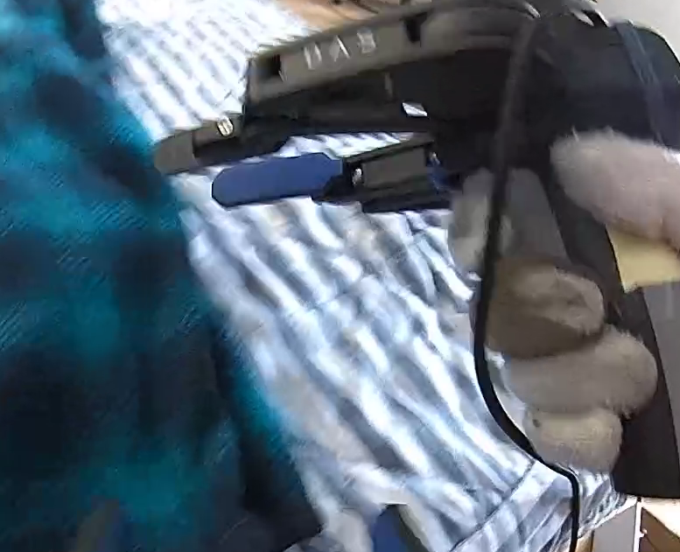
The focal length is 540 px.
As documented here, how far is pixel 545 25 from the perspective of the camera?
104 mm

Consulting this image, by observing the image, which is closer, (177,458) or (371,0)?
(177,458)

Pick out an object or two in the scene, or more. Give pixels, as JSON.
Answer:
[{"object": "trailing cable", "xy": [481, 337]}]

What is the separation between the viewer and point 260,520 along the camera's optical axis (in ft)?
0.529

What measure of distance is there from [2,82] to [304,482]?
0.815 ft

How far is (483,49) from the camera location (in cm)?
10.8

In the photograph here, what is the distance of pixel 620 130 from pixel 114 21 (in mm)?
416

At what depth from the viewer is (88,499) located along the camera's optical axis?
137 mm

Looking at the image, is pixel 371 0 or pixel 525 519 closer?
pixel 525 519

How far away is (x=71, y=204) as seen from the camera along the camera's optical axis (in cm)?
19.8

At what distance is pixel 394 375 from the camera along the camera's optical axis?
23.3 centimetres

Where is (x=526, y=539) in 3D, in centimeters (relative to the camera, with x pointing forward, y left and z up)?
(20.9, -8.7, -11.1)

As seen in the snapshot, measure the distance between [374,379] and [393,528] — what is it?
0.412 ft

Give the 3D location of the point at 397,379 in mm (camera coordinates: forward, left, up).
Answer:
(233, -26, -44)

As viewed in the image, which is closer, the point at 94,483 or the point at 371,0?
the point at 94,483

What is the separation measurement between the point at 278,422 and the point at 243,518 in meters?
0.038

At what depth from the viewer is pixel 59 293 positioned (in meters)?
0.168

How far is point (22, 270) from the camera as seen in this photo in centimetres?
16.5
